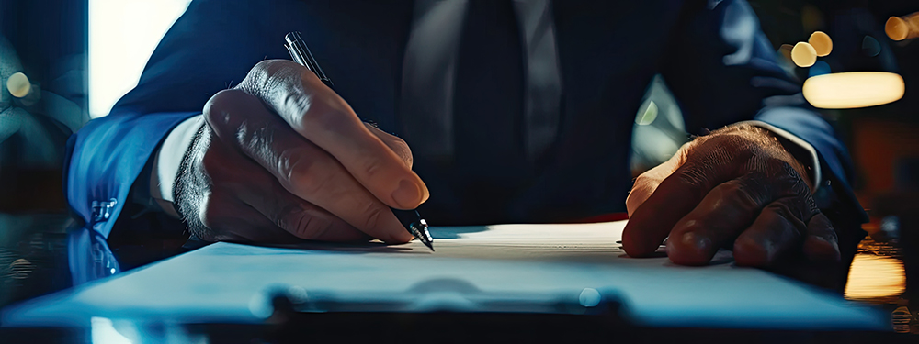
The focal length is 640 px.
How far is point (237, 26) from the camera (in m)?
0.465
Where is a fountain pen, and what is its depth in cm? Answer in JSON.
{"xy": [312, 65], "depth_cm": 33.0}
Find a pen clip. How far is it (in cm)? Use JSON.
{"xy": [304, 56], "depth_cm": 33.0}
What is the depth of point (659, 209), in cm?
21.8
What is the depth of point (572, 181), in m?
0.491
